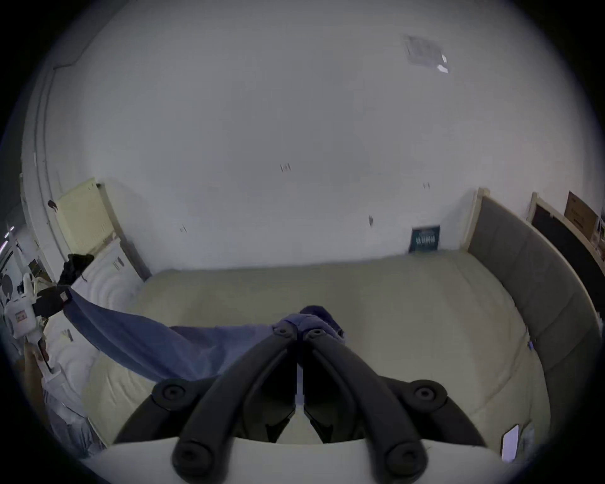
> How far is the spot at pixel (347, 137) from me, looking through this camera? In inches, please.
Roughly 22.7 inches from the viewpoint.
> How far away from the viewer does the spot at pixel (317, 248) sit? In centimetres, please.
Roughly 84.9 centimetres from the viewpoint.
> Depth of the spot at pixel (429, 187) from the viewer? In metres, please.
The camera is 0.639 metres from the spot at pixel (429, 187).
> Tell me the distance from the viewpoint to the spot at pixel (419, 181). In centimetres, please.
I'd say 63.2 centimetres.
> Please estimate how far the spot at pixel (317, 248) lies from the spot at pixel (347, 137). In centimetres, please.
Roughly 50.8 centimetres.
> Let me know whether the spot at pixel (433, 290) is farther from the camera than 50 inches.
No.
